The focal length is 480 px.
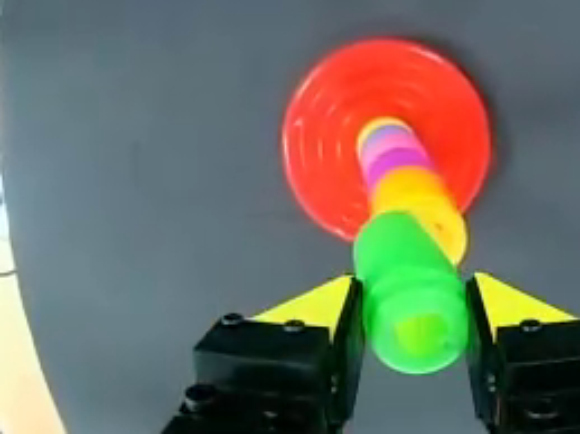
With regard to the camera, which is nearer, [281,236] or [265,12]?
[265,12]

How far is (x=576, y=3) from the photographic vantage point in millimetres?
321

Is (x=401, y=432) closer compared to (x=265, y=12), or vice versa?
(x=265, y=12)

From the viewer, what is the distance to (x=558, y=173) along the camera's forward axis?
36.8cm

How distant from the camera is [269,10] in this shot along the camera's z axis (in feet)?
1.228

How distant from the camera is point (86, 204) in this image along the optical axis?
462mm

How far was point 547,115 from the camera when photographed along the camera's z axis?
35.5 centimetres

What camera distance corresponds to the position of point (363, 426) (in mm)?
480

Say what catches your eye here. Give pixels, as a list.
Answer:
- green cylinder (408, 294)

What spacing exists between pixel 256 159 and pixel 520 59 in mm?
244

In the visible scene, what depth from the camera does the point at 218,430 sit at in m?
0.079

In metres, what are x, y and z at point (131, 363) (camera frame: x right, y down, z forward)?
(-0.191, 0.173, 0.511)

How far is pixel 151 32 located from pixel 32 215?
0.825 feet

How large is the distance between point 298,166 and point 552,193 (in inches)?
8.79

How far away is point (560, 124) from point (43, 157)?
513 mm

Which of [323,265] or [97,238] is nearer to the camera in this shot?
[323,265]

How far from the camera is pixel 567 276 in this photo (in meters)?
0.394

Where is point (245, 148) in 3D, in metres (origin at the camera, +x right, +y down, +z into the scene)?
(-0.040, -0.058, 0.412)
